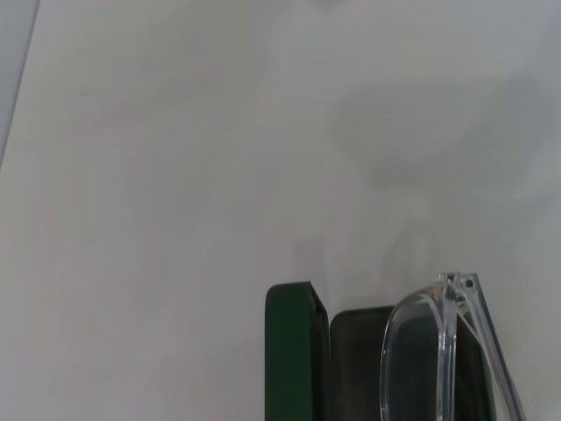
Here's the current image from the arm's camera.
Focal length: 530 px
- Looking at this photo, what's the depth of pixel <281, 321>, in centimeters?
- About 19.9 cm
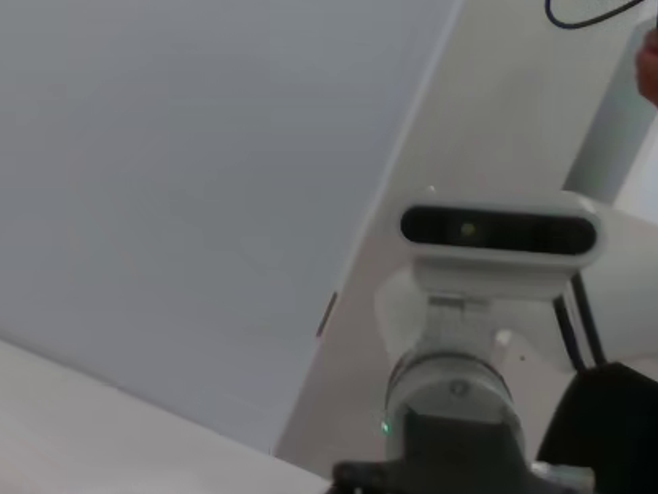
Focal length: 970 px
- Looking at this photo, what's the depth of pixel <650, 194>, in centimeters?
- About 252.2 cm
